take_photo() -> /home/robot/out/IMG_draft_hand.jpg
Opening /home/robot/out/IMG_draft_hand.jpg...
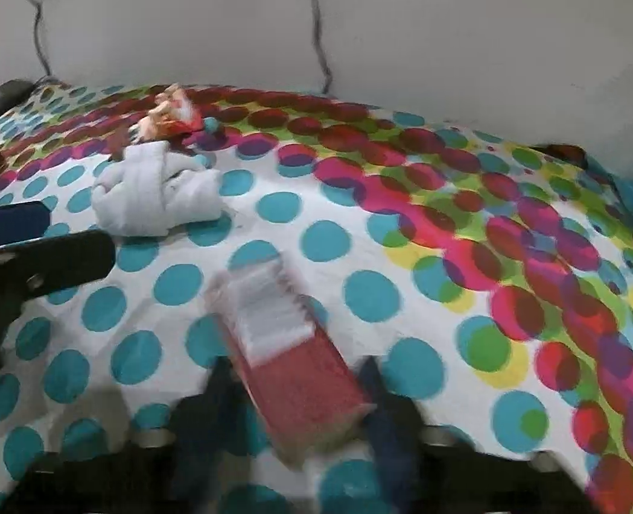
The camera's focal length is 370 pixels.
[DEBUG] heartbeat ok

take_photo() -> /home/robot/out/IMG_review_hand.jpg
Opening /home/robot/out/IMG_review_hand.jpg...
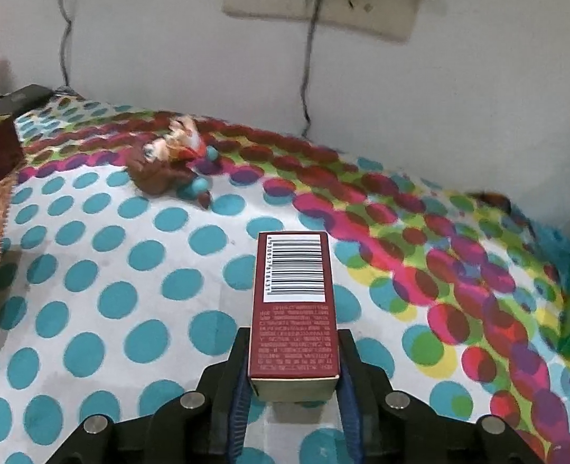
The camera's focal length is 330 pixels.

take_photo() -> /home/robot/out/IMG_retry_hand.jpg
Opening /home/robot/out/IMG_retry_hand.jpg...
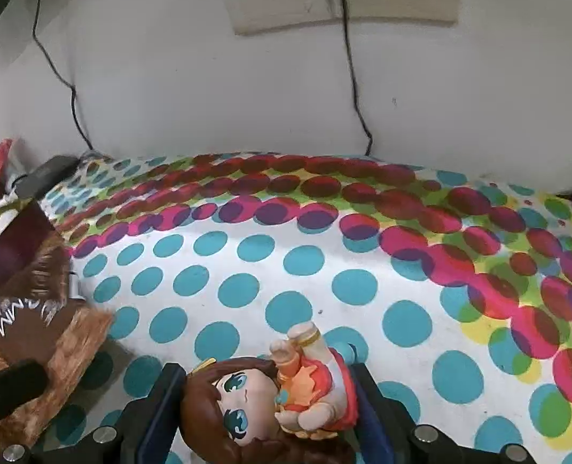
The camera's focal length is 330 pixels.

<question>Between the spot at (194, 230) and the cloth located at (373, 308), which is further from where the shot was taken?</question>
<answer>The spot at (194, 230).</answer>
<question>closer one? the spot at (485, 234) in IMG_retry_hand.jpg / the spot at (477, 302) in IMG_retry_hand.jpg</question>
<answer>The spot at (477, 302) in IMG_retry_hand.jpg.</answer>
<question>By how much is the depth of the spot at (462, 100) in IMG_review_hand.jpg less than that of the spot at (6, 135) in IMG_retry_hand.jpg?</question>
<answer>29.1 cm.</answer>
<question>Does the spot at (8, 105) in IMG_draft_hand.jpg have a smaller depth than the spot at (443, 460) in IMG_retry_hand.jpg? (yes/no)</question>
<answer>No.</answer>
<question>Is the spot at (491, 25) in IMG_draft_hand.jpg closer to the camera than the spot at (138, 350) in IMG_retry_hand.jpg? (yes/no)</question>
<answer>No.</answer>
